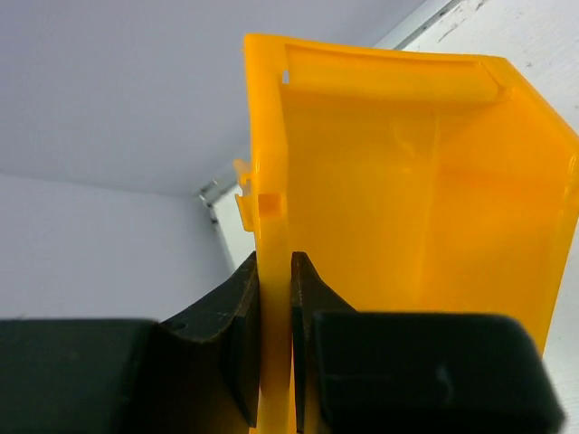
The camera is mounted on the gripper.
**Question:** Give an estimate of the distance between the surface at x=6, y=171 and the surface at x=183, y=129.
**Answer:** 0.191m

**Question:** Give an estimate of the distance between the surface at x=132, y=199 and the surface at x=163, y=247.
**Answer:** 0.079m

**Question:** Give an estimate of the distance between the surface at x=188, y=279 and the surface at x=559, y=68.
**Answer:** 0.476m

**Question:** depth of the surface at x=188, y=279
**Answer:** 0.493m

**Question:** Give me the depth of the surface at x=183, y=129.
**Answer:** 0.428m

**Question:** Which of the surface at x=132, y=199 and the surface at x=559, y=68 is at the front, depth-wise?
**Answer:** the surface at x=559, y=68

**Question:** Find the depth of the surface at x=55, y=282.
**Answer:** 0.373m

